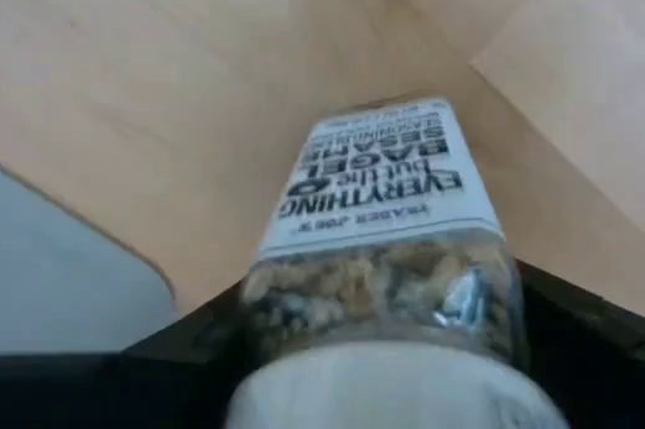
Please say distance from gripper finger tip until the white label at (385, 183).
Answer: About 0.031 meters.
